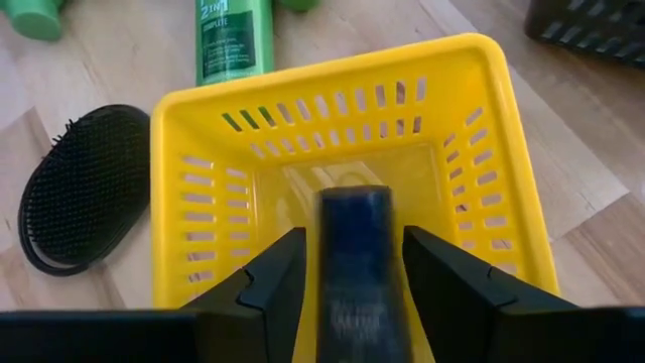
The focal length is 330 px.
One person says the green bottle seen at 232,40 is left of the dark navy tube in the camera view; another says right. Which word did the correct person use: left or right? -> left
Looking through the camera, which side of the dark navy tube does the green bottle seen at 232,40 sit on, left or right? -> left
